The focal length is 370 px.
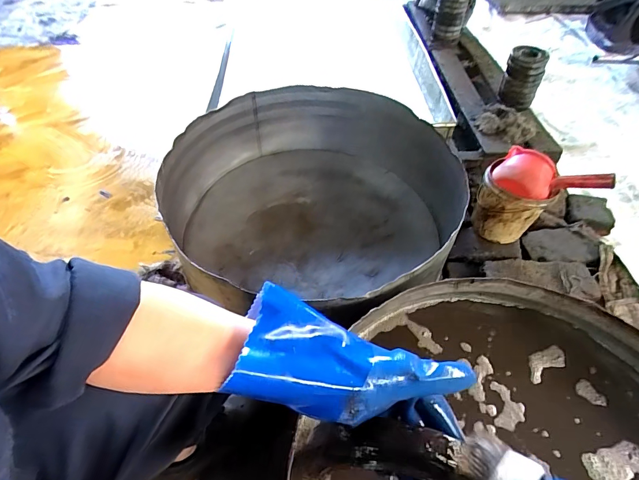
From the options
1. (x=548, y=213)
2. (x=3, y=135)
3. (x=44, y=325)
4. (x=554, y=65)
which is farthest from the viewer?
(x=554, y=65)

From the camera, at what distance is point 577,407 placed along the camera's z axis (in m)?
0.498

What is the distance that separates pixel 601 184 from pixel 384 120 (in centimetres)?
51.1

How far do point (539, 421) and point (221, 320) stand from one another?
1.426 ft

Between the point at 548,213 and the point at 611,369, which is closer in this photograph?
the point at 611,369

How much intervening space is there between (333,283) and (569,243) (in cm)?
71.7

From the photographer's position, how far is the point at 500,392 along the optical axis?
0.506 meters

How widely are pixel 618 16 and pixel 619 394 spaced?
2137 millimetres

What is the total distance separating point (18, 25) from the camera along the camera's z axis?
1713 millimetres

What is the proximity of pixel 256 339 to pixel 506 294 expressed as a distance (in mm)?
434

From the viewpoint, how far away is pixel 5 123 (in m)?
1.370

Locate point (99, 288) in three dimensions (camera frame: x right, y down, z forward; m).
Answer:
(-0.182, 0.040, 0.306)

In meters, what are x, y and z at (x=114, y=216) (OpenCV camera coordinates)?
(-0.655, -0.075, 1.177)

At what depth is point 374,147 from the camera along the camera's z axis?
991 mm

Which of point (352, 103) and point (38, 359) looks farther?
point (352, 103)

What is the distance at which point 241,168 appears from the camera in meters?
0.971

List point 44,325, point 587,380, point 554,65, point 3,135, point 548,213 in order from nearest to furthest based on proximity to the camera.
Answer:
point 44,325 → point 587,380 → point 548,213 → point 3,135 → point 554,65

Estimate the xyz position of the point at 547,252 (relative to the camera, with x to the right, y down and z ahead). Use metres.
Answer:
(0.629, 0.034, 1.019)

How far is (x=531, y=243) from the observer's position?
40.76 inches

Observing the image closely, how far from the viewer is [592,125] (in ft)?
4.712

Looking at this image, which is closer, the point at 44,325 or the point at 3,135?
the point at 44,325

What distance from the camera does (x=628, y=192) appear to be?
118.6 centimetres

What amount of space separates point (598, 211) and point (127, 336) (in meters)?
1.268
